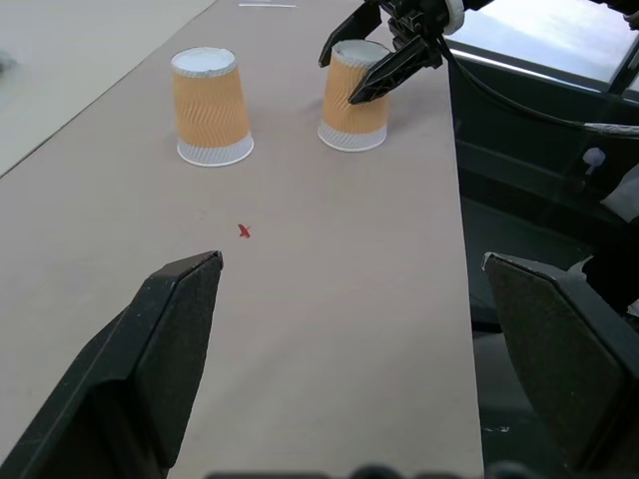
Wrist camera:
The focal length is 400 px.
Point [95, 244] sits 0.273 metres from the camera.
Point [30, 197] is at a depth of 0.300 metres.
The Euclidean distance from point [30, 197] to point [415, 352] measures 0.305 metres.
